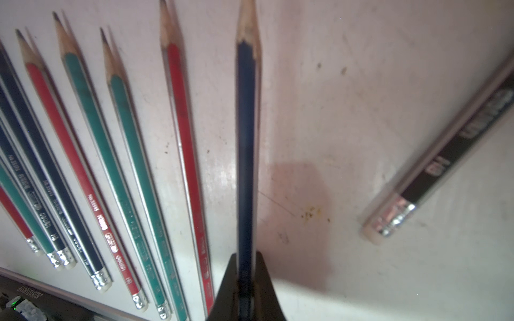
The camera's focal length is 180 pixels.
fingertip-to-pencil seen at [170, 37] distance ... 104mm.
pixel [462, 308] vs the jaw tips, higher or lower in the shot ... Lower.
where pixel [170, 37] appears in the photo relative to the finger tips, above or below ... Above.
